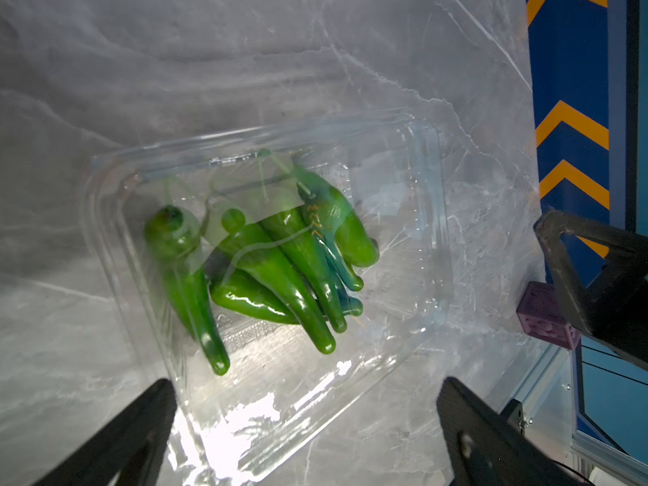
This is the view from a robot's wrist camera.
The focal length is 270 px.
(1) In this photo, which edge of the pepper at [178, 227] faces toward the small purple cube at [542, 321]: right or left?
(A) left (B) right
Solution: B
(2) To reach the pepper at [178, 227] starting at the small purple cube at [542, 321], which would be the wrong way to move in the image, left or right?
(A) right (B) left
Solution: A
